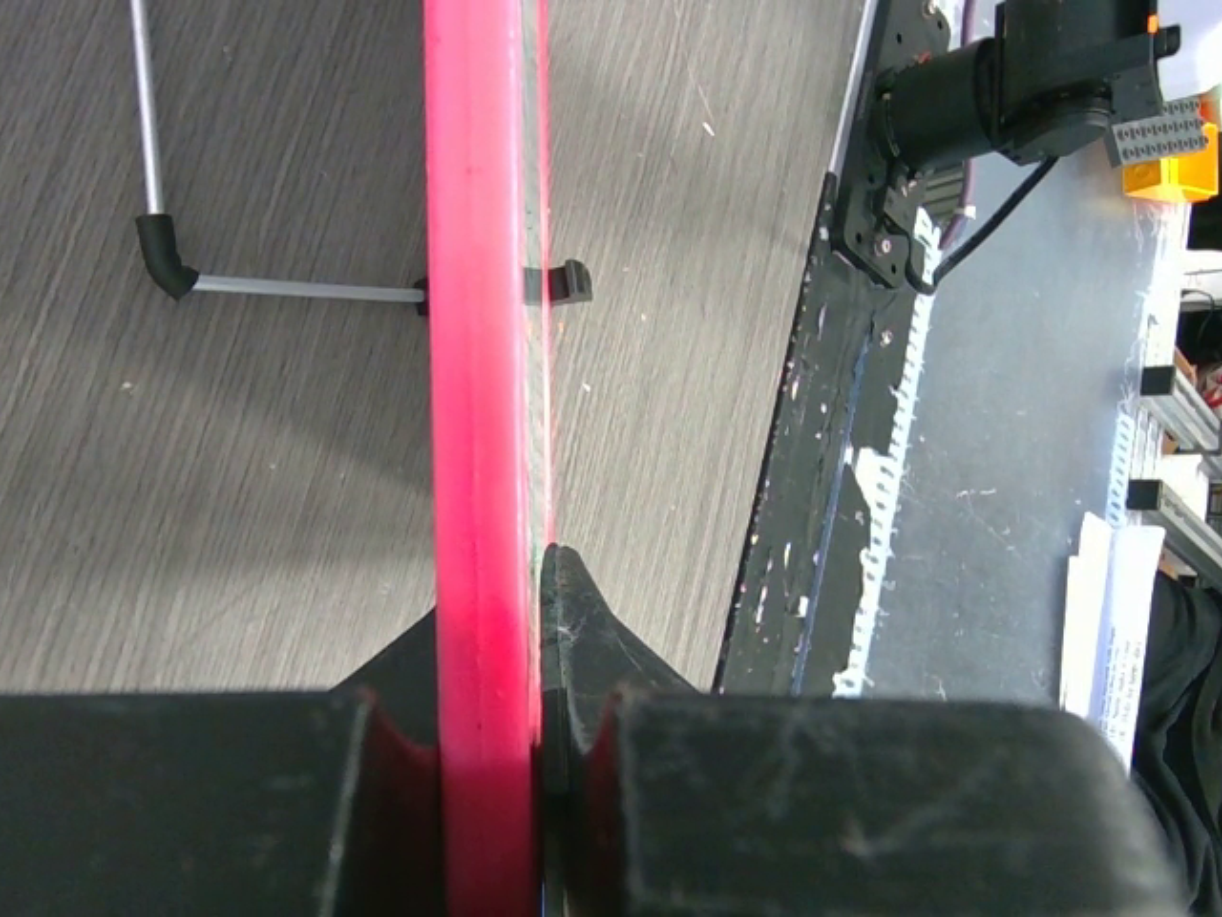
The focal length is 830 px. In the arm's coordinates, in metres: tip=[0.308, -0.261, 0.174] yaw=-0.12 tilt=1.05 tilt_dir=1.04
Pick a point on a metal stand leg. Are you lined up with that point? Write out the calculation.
Metal stand leg: at (176, 276)
Spot straight below the gripper: (253, 532)
Offset right in the image ~ -0.028 m
Offset up in the image ~ 0.082 m
Image right, in the arm's axes = (cos(yaw), sin(yaw)) = (cos(-0.12), sin(-0.12)) = (0.993, -0.120)
Image up, in the arm's axes = (-sin(yaw), cos(yaw)) = (0.120, 0.993)
Move = offset right * image right + offset up * image up = -0.028 * (0.993, -0.120) + 0.082 * (0.120, 0.993) = (-0.018, 0.085) m
New position = tip + move = (0.308, -0.261) + (-0.018, 0.085) = (0.290, -0.176) m
Distance to move = sqrt((-0.018)**2 + 0.085**2) = 0.087 m
Lined up (within 0.02 m)? 0.087 >= 0.02, so no
